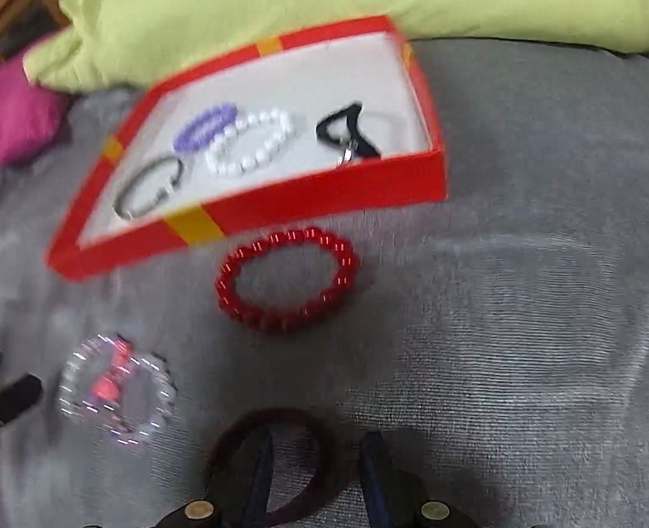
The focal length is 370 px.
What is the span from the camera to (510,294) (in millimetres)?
136

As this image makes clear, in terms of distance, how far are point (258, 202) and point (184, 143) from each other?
14.6cm

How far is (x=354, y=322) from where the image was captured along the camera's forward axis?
0.147 metres

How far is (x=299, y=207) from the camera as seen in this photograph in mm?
181

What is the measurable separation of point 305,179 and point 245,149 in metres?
0.098

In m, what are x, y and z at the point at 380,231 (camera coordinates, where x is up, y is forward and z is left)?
(0.016, 0.172, -0.026)

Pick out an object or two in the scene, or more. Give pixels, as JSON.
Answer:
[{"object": "red bead bracelet", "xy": [223, 286]}, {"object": "dark red bracelet", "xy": [287, 415]}]

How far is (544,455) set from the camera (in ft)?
0.318

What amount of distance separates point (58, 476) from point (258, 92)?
327mm

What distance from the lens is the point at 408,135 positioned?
0.207 meters

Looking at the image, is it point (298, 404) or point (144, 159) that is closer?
point (298, 404)

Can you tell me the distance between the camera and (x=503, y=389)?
0.377ft

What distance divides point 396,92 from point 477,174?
10.2 centimetres

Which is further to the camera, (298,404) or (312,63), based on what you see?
(312,63)

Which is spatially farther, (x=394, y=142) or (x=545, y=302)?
(x=394, y=142)

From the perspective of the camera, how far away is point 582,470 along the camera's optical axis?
89 millimetres

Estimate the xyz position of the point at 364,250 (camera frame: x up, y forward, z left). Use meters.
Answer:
(0.006, 0.168, -0.018)

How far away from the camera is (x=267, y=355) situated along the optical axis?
0.149 meters
